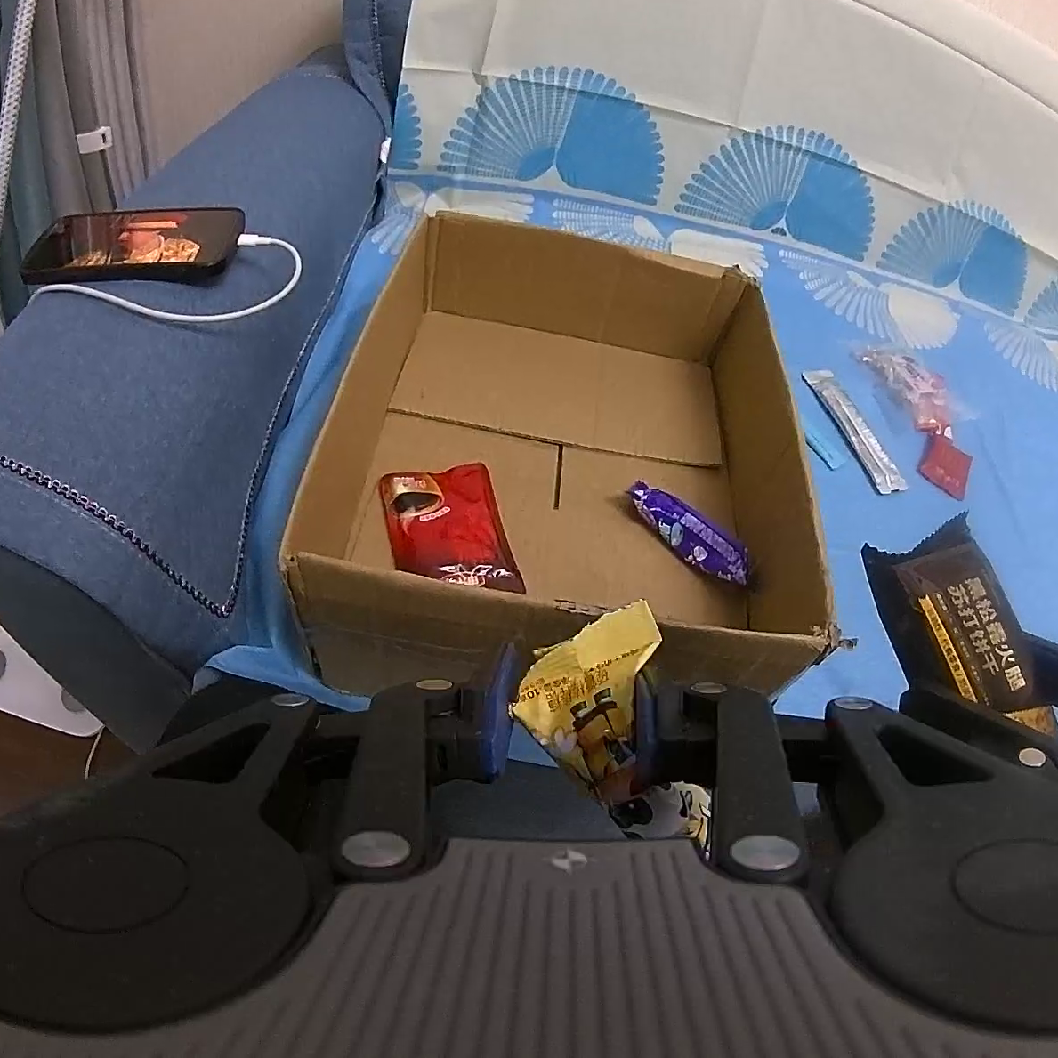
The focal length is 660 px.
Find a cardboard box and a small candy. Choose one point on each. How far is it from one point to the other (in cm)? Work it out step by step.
Cardboard box: pixel (574, 365), depth: about 54.5 cm
Small candy: pixel (682, 529), depth: about 43.3 cm
Gap in the image plane: about 14.9 cm
Depth gap = 54.5 - 43.3 = 11.2 cm
Total distance = sqrt(gap in the image plane^2 + depth gap^2) = sqrt(14.9^2 + 11.2^2) = 18.6 cm
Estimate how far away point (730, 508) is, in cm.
47.7
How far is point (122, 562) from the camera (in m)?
0.263
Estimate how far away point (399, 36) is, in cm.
58.0
